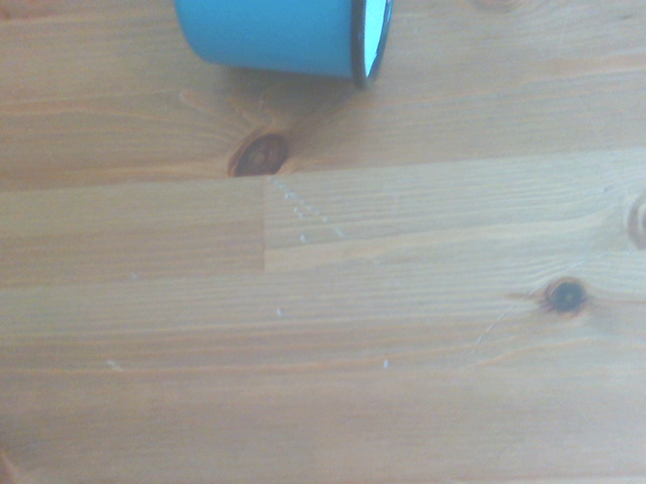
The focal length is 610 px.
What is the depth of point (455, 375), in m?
0.267
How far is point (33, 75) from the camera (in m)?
0.313
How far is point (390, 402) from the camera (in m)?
0.267
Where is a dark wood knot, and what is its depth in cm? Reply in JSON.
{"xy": [257, 155], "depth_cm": 29.5}
